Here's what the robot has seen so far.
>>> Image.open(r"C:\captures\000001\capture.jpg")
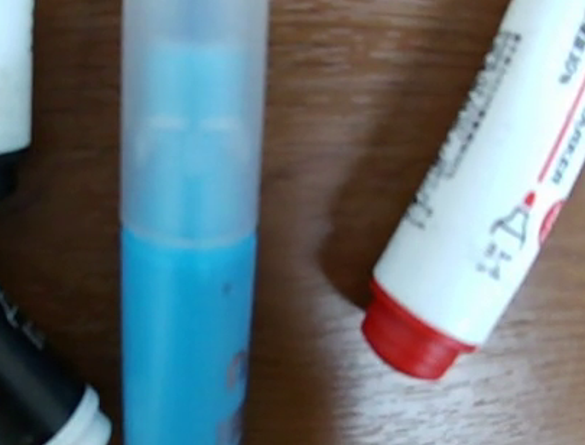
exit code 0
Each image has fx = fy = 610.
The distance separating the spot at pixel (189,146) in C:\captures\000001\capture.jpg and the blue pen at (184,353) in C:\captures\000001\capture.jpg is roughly 22 mm.
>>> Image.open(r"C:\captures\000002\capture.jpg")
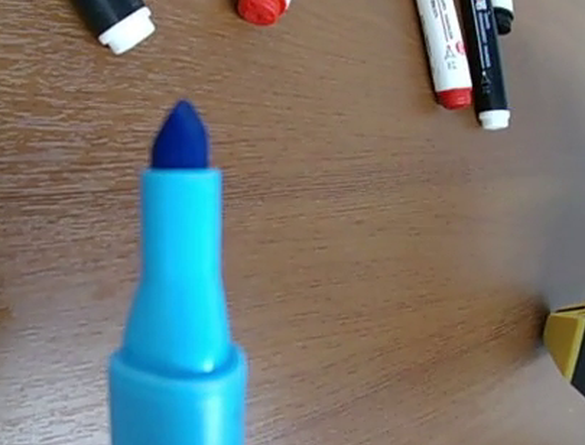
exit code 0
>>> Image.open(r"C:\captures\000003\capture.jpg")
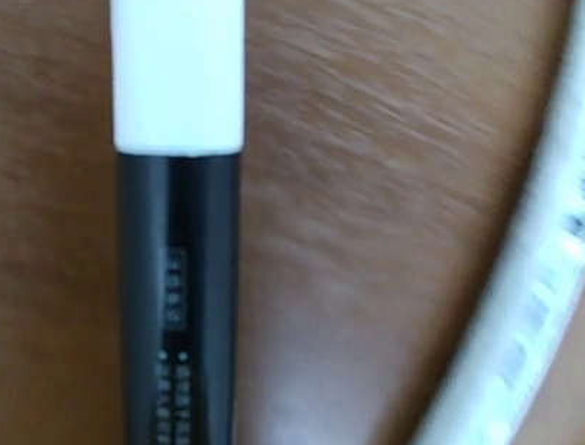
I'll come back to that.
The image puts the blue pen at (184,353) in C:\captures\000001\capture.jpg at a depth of 64 mm.
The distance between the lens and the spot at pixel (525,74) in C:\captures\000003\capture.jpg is 106 mm.
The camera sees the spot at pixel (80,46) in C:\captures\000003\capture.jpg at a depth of 80 mm.
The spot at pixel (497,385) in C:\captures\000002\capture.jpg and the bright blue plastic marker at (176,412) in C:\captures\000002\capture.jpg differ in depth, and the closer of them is the bright blue plastic marker at (176,412) in C:\captures\000002\capture.jpg.
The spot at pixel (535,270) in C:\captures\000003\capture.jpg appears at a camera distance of 98 mm.
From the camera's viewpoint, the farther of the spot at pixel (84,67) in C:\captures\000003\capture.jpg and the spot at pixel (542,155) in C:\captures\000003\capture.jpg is the spot at pixel (542,155) in C:\captures\000003\capture.jpg.
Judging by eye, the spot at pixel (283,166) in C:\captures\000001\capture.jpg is 73 mm from the camera.
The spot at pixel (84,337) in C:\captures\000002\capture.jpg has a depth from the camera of 149 mm.
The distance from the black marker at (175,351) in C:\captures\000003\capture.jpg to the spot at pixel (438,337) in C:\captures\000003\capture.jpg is 57 mm.
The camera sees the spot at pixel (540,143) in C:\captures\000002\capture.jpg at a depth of 321 mm.
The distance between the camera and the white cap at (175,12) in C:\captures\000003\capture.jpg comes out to 59 mm.
